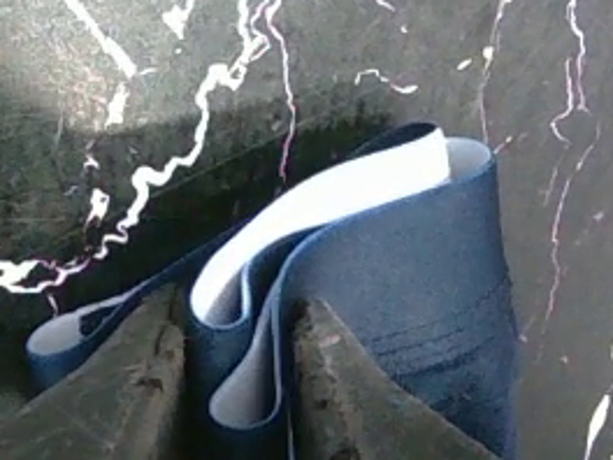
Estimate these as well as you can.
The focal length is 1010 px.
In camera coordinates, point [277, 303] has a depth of 13.5 cm.
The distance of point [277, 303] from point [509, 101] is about 7.2 cm.
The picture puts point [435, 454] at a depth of 8.9 cm.
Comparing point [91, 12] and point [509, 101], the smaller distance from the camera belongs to point [91, 12].
